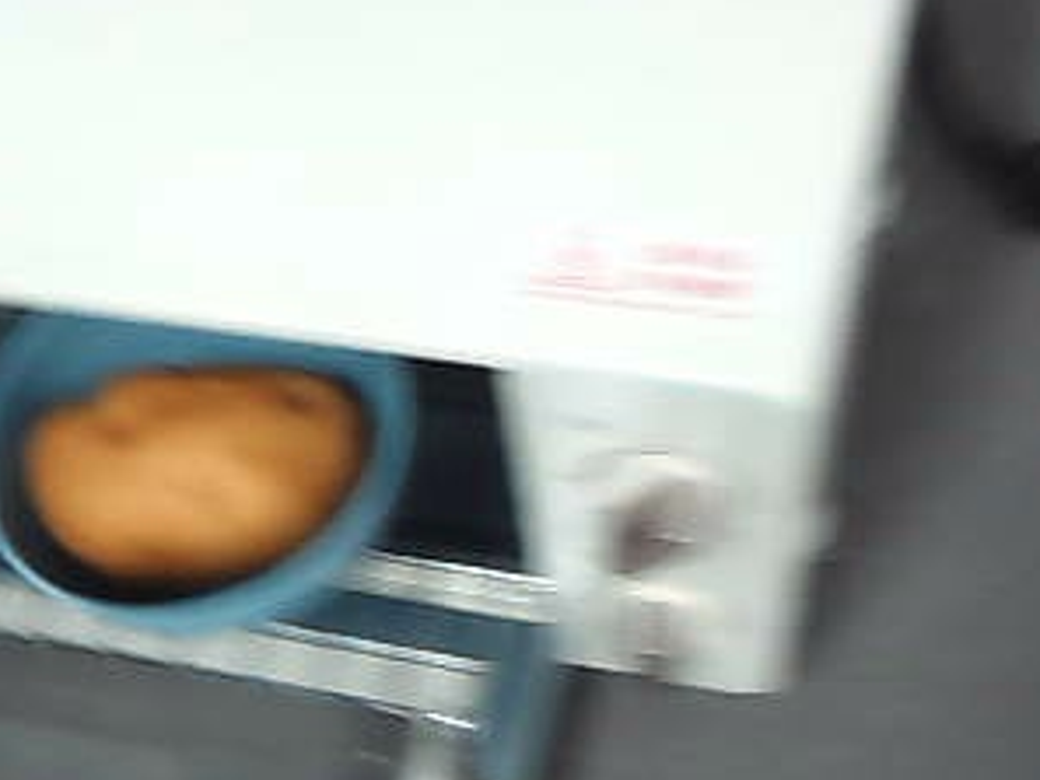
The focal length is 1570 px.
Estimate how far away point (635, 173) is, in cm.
35.6
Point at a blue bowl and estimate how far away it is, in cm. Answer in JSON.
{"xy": [61, 358], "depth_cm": 43.6}
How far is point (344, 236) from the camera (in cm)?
35.9
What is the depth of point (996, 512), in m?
0.53
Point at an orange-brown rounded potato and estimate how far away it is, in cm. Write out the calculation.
Position in the image: (180, 473)
Opposite edges: (30, 483), (358, 468)
Size in pixels = √((358 - 30)² + (483 - 468)²) = 328 px
Real size ≈ 8.9 cm
Depth = focal length · real size / size in pixels = 1570 · 8.9 / 328 = 42.6 cm
